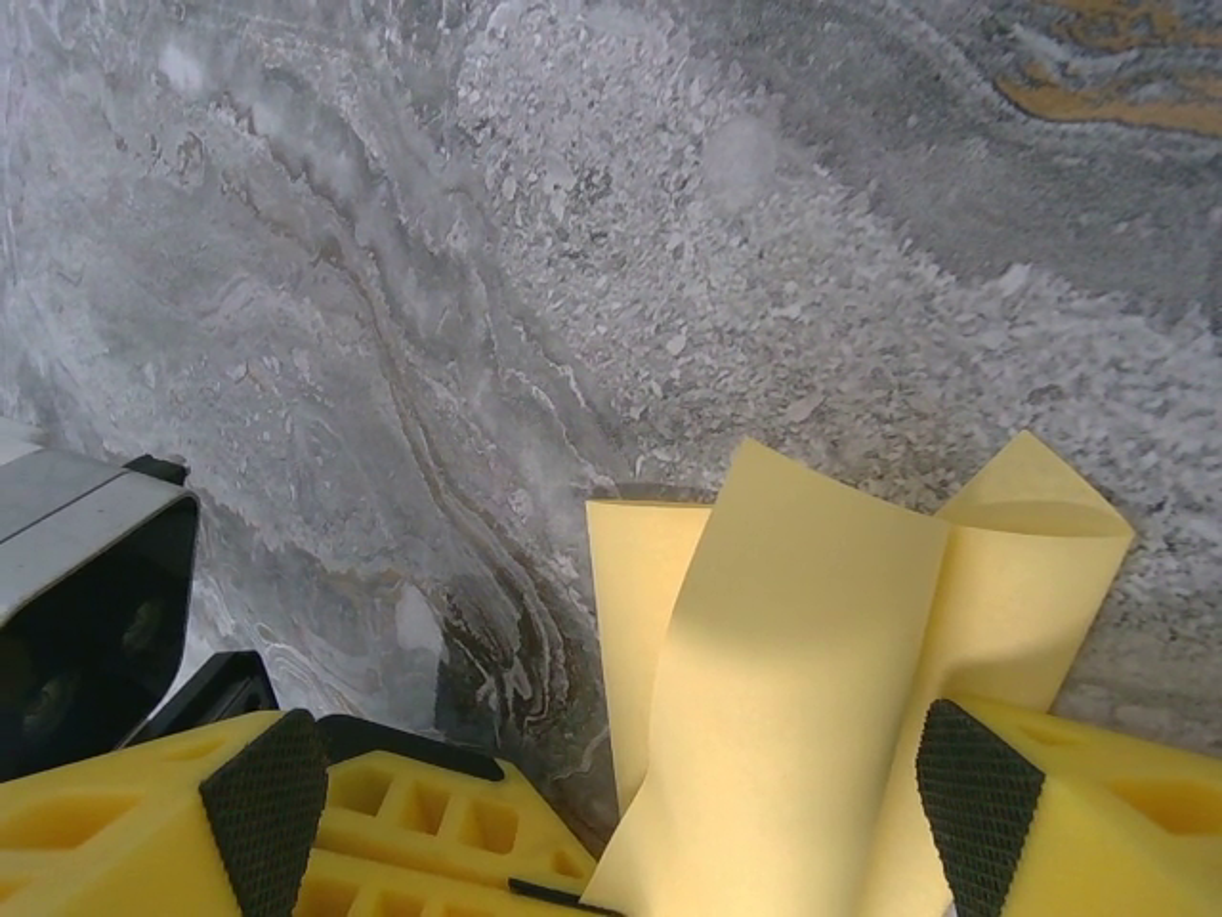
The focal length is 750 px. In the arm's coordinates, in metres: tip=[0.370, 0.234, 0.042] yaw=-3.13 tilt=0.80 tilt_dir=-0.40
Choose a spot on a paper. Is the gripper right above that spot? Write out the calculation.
Paper: pixel (760, 707)
Going straight down, the gripper lands at: (673, 711)
Offset right in the image: about 0.012 m
Offset up in the image: about 0.003 m
Image right, in the arm's axes = (cos(yaw), sin(yaw)) = (cos(-3.13), sin(-3.13)) = (-1.000, -0.012)
Image up, in the arm's axes = (-sin(yaw), cos(yaw)) = (0.012, -1.000)
Move = offset right * image right + offset up * image up = 0.012 * (-1.000, -0.012) + 0.003 * (0.012, -1.000) = (-0.012, -0.003) m
Target = tip + move = (0.370, 0.234) + (-0.012, -0.003) = (0.358, 0.231) m
Distance to move = sqrt((-0.012)^2 + (-0.003)^2) = 0.012 m
Lined up (within 0.02 m)? 0.012 < 0.02, so yes
